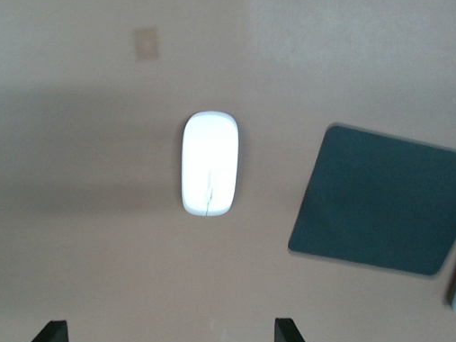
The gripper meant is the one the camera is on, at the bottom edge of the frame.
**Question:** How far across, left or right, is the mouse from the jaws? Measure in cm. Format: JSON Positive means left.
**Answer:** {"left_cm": -2.7}

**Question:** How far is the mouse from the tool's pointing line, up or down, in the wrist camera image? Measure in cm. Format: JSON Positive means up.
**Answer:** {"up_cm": 7.6}

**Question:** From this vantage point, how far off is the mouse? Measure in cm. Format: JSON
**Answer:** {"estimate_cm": 37.2}

